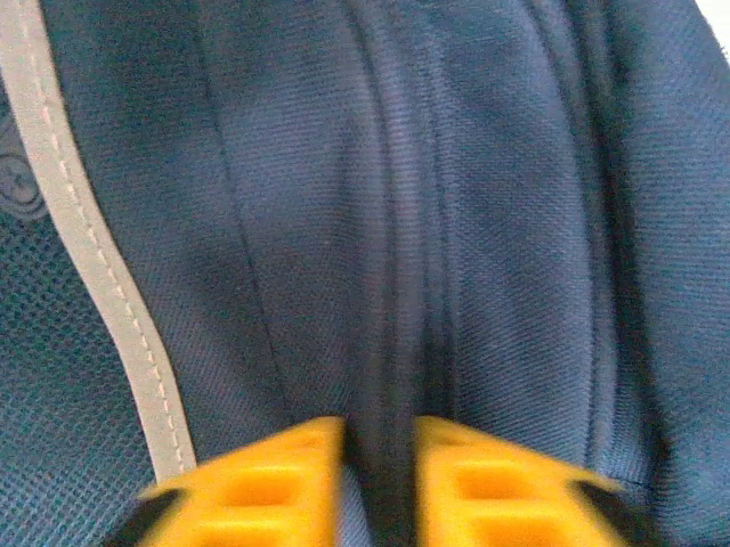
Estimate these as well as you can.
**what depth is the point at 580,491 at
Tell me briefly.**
Around 6.2 centimeters.

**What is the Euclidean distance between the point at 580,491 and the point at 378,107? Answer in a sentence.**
I get 6.9 centimeters.

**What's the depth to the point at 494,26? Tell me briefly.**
Somewhere near 8.1 centimeters.

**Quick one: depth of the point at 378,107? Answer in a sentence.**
That's 7.9 centimeters.

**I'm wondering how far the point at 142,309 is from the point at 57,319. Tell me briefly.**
Straight line: 1.8 centimeters.

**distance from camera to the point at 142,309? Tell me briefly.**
Estimated at 9.2 centimeters.

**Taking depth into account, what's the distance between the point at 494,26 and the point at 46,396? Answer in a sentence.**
It's about 11.6 centimeters.

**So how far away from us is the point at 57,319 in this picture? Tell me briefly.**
Depth: 9.2 centimeters.

